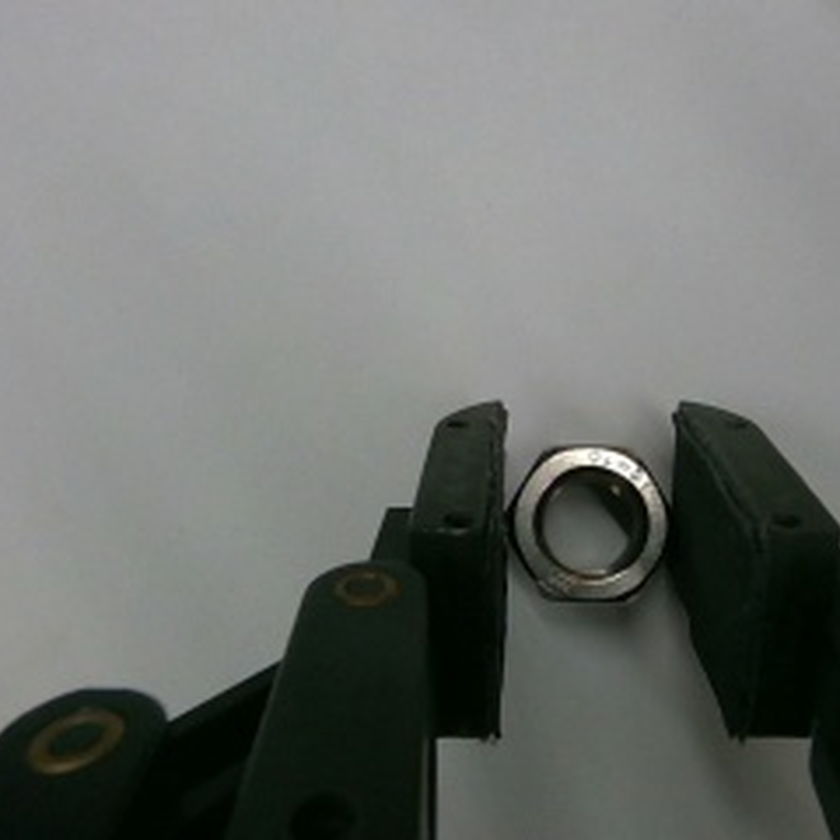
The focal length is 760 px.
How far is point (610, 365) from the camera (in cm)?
11.8
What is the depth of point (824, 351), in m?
0.116
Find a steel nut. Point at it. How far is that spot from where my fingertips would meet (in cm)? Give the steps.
Where the fingertips would meet: at (587, 463), depth ≈ 11.2 cm
Steel nut: at (596, 467), depth ≈ 8.5 cm
Ahead = object depth − fingertip depth = 8.5 − 11.2 = -2.7 cm
Right of the fingertips ≈ -0.1 cm
Down from the fingertips ≈ -0.1 cm
Straight-line distance = √(ahead² + right² + down²) = √((-2.7)² + (-0.1)² + (-0.1)²) = 2.7 cm
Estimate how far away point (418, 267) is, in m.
0.123
